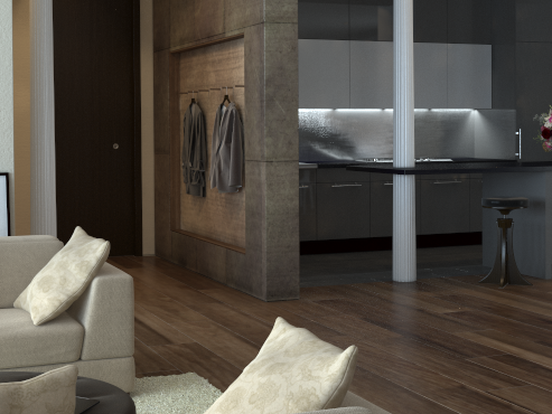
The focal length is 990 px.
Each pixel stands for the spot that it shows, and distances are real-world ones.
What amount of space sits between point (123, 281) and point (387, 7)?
6.71 metres

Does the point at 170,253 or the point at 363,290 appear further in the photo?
the point at 170,253

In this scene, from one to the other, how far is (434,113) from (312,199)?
223 centimetres

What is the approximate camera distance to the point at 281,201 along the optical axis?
726 cm

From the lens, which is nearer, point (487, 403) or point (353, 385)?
point (487, 403)

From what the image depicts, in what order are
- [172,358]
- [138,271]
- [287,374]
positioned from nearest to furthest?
[287,374] → [172,358] → [138,271]

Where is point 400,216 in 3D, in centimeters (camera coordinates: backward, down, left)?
(-816, 8, -102)

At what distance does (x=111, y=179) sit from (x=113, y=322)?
5.38 m

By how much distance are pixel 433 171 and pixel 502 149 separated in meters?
3.51

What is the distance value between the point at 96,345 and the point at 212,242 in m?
3.84

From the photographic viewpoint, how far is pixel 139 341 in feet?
19.5

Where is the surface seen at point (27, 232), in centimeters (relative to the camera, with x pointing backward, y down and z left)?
(-945, 24, 236)

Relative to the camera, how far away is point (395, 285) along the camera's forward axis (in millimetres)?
7981

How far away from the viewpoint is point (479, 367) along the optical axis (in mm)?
5281

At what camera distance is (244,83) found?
24.6 feet

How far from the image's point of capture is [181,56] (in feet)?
30.4

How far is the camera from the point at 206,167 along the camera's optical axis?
872 cm

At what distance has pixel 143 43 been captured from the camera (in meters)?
9.76

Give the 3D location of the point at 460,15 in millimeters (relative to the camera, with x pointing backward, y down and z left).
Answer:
(-10868, -2118, -2037)

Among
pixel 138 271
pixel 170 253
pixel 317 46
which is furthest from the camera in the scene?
pixel 317 46

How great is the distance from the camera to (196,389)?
15.7 ft

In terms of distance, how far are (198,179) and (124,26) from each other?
203cm

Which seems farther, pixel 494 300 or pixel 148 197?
pixel 148 197
